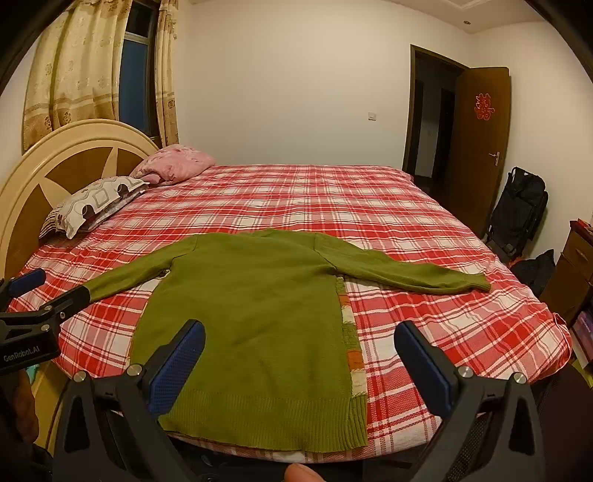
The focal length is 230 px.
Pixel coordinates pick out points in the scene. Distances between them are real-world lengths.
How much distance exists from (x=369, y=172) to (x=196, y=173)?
1139mm

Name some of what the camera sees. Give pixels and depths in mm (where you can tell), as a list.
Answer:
- multicoloured strip (349, 344): 339 mm
- plaid bedsheet (428, 331)

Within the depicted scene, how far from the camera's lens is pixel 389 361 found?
308 mm

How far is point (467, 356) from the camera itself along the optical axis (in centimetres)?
26.3

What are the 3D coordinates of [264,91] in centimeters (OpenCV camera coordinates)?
(-33.7, -160.1, 178.5)

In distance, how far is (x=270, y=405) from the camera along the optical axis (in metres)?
0.27

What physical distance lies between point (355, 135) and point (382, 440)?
2496 mm

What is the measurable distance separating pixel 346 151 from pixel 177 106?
6.001 ft

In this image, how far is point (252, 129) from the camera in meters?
1.98

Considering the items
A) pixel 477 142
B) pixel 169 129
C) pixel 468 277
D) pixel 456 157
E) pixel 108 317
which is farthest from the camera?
pixel 456 157

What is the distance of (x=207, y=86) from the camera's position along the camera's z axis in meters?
1.64

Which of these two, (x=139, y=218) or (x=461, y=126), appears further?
(x=461, y=126)

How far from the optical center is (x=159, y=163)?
1152 mm

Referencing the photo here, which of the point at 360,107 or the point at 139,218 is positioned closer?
the point at 139,218

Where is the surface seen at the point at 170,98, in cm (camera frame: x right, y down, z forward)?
(-112.6, -137.1, 140.8)

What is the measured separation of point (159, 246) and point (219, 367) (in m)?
0.46

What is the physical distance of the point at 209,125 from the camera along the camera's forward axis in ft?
6.11

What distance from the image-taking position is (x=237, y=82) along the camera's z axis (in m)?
1.69
